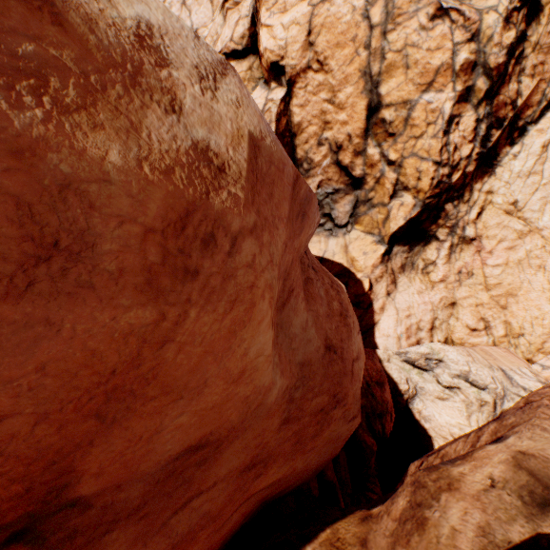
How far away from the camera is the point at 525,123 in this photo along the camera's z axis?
18188 millimetres

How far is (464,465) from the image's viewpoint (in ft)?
18.1

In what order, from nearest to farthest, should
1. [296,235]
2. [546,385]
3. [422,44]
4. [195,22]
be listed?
1. [296,235]
2. [546,385]
3. [422,44]
4. [195,22]

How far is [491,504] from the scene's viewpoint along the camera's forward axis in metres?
4.66

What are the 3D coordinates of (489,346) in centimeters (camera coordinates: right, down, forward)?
(1328, 446, 1881)

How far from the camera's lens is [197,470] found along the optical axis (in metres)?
3.35

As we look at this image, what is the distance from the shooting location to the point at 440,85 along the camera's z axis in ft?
53.9

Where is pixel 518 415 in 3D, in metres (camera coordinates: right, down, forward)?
(5.61, 3.24, 6.99)

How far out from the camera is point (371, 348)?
1899cm

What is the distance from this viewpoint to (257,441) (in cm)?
408

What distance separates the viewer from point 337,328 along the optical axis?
616 centimetres

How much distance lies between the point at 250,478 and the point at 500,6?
73.5ft

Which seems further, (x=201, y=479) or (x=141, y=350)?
(x=201, y=479)

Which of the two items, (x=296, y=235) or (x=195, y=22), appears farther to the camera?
(x=195, y=22)

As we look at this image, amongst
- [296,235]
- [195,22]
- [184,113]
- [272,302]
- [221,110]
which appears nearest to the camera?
[184,113]

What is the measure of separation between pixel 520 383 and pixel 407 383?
5.73 meters

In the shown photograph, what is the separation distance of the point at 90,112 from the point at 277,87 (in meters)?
22.3

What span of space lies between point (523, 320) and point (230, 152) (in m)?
24.2

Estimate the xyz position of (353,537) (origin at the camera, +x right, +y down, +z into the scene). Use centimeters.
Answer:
(130, 435, 499)

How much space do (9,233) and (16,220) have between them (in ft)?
0.20

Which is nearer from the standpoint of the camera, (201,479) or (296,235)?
(201,479)

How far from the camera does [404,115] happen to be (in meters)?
17.5

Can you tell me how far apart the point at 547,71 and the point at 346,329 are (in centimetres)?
2113
